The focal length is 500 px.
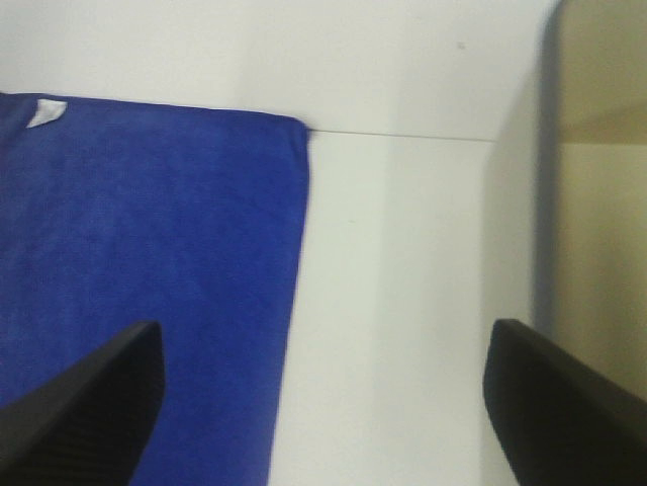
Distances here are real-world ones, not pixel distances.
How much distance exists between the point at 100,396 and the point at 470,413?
0.986 feet

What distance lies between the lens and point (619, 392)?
86 mm

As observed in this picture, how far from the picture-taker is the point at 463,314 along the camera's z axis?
35.9 cm

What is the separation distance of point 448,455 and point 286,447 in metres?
0.11

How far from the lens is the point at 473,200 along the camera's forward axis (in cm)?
38.1

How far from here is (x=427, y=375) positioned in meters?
0.35

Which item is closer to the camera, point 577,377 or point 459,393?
point 577,377

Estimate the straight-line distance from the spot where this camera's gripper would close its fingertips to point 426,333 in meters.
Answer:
0.25

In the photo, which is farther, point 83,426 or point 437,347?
point 437,347

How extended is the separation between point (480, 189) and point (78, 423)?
345 mm

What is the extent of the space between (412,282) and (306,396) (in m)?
0.11

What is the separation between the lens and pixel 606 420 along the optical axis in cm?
7.7

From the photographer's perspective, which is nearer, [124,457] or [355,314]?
[124,457]

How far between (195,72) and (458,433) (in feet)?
1.15

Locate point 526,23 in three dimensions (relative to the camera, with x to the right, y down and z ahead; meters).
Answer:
(0.164, -0.163, 0.414)

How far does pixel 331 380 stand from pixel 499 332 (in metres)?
0.26

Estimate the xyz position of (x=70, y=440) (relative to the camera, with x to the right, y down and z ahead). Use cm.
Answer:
(-3.9, 3.3, 7.9)

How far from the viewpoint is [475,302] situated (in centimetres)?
36.1

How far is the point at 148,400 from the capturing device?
0.360ft

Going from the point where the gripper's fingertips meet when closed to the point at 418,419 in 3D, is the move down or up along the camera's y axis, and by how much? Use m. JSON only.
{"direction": "down", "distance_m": 0.098}

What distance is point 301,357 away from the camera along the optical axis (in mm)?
358

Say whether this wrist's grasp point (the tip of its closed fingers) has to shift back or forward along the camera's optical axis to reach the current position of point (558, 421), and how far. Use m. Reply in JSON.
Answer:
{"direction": "back", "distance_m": 0.031}

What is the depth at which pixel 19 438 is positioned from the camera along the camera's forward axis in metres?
0.07

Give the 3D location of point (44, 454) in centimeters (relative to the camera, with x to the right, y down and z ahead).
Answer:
(-3.9, 3.2, 7.1)

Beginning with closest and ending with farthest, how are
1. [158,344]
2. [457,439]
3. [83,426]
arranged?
1. [83,426]
2. [158,344]
3. [457,439]

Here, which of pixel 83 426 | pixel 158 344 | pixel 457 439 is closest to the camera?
pixel 83 426

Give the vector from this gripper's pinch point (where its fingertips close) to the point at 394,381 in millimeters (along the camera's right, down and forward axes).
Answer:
(49, 76, 228)
